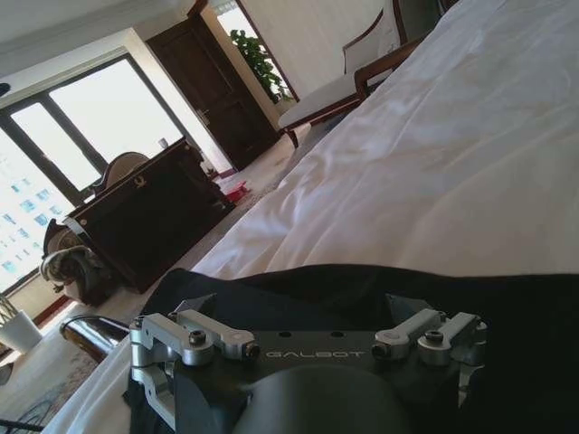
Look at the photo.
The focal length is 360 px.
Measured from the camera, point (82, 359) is 239 cm away.
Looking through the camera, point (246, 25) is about 477 cm away.
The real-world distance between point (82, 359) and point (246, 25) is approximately 438 cm.
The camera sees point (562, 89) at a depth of 34 cm.
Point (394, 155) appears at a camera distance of 42 cm.
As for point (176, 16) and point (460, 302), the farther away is point (176, 16).
